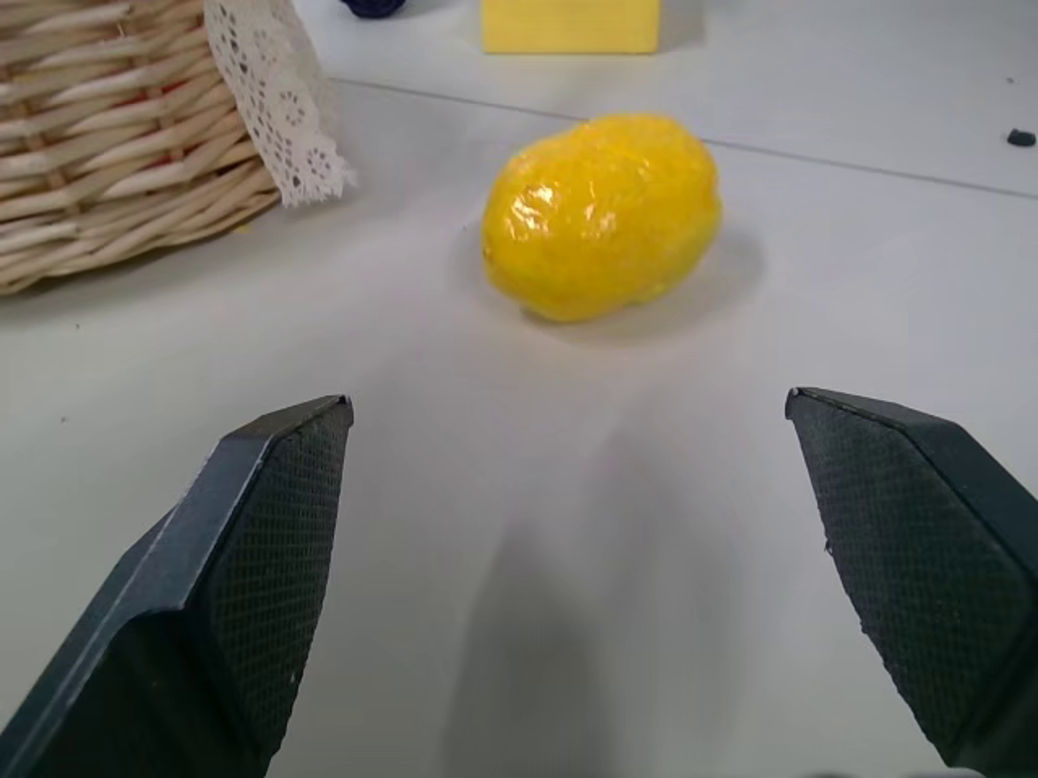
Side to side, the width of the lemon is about 6.9 cm.
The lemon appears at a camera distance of 16.4 cm.
